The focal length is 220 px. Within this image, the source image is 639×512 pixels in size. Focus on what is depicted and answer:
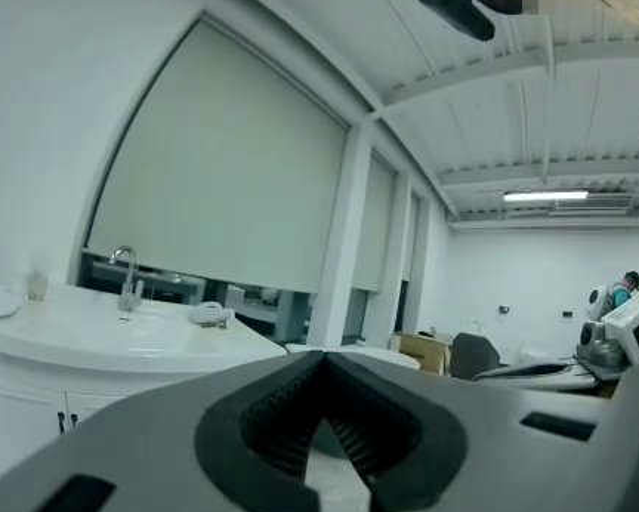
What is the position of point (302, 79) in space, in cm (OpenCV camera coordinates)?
(-13.8, -141.9, 149.6)

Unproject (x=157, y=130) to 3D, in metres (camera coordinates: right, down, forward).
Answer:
(-0.840, -0.637, 0.907)

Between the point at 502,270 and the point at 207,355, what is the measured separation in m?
4.747

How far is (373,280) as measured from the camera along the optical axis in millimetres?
2450

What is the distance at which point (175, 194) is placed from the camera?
102.0cm

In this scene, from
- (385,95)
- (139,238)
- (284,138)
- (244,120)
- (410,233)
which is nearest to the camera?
(139,238)

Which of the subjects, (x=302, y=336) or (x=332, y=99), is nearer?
(x=332, y=99)

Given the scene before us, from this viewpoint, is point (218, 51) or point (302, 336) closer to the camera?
point (218, 51)

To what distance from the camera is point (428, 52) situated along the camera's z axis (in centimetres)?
130.4

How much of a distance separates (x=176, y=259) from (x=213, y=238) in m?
0.233

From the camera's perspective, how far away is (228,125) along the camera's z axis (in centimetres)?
118.0

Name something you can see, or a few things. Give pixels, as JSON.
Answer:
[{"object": "cabinet", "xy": [37, 386]}]

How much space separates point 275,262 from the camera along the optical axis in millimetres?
1513

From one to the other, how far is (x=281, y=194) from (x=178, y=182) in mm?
683

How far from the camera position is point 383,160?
8.134ft

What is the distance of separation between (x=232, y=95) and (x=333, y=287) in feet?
5.077

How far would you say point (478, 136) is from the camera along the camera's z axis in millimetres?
2090

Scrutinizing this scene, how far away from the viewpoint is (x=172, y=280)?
4.978 ft
